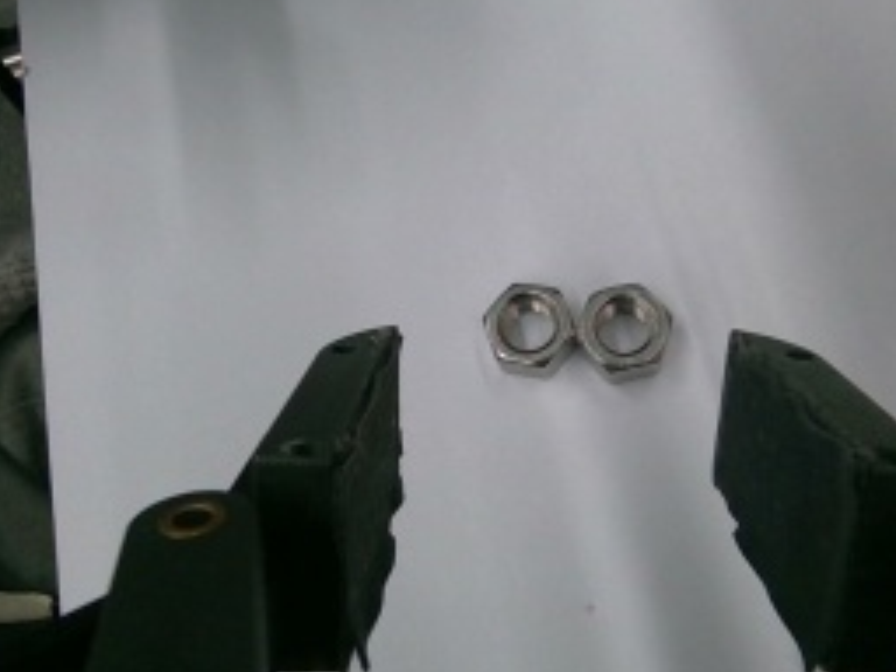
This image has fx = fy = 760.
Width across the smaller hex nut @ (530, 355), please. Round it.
1 inch

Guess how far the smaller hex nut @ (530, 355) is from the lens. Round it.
7 inches

